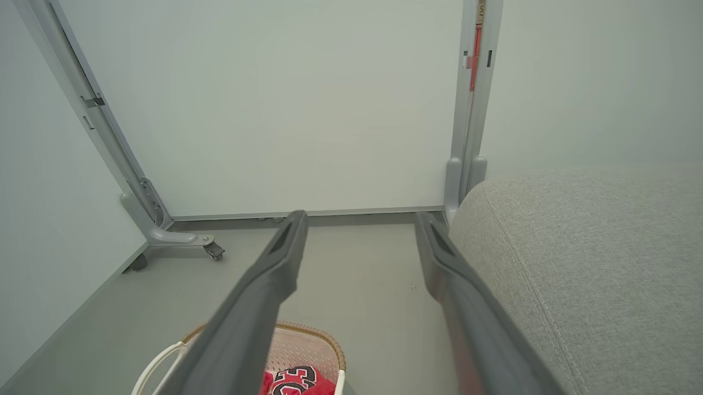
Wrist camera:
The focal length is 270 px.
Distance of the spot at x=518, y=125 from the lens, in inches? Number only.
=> 26.9
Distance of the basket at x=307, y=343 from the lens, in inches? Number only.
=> 18.0
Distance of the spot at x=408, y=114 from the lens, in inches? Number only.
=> 27.3
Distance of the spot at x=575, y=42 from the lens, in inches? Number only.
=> 22.7
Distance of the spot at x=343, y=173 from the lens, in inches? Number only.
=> 31.3
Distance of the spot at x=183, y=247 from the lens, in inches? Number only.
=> 32.6
